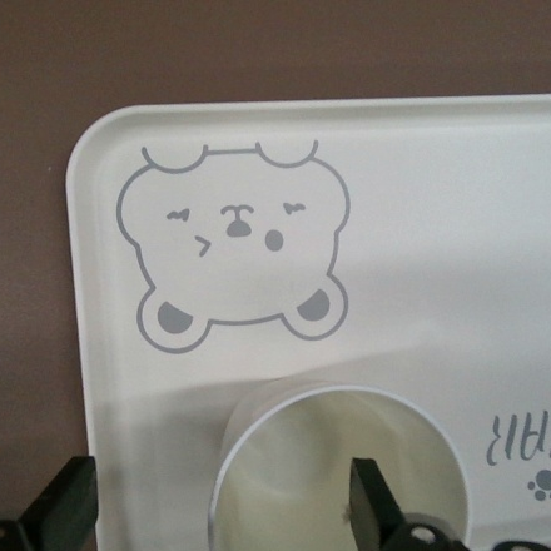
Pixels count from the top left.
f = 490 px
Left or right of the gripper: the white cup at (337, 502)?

Right

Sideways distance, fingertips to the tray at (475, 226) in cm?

Right 11.6 cm

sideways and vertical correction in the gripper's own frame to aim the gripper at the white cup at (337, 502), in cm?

Right 4.5 cm / down 2.1 cm

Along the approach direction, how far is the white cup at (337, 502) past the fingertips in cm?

3.2 cm

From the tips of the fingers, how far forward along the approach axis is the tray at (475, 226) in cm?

7.4 cm

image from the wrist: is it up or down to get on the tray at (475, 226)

Up

